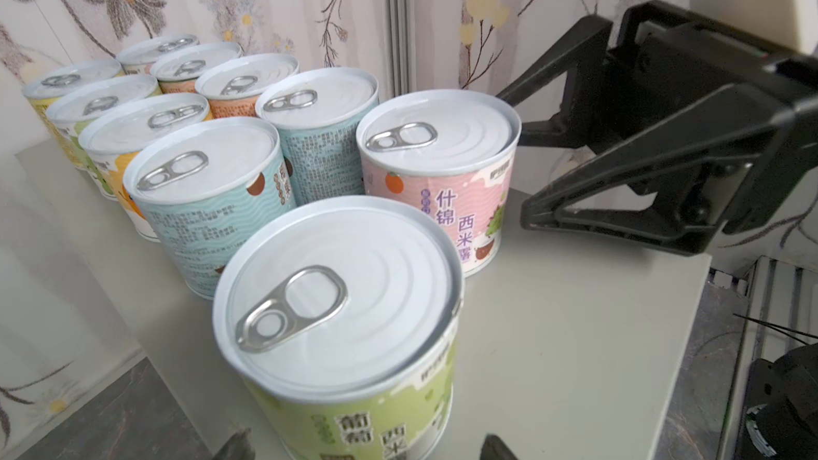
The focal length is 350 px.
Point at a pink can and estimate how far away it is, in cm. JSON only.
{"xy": [437, 140], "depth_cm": 15.5}
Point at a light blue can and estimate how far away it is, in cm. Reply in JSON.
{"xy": [208, 181], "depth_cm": 15.6}
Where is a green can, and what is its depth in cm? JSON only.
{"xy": [340, 294], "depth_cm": 9.9}
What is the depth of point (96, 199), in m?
0.277
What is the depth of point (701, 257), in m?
0.168
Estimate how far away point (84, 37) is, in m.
0.432
